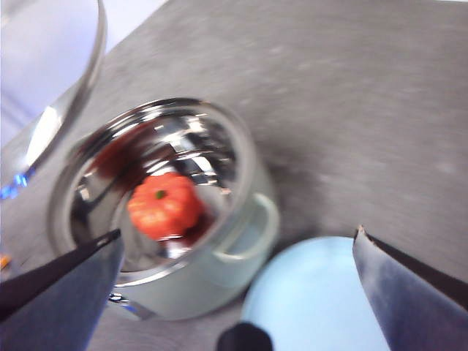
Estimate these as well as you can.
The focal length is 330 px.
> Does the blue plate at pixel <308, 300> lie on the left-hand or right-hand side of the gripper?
Right.
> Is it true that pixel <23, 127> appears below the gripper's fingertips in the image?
No.
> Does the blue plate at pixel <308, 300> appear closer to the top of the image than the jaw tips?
No.
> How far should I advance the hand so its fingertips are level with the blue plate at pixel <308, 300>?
17.0 centimeters.
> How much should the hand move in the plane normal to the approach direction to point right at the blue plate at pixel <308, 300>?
Right 7.4 centimeters, down 18.5 centimeters.
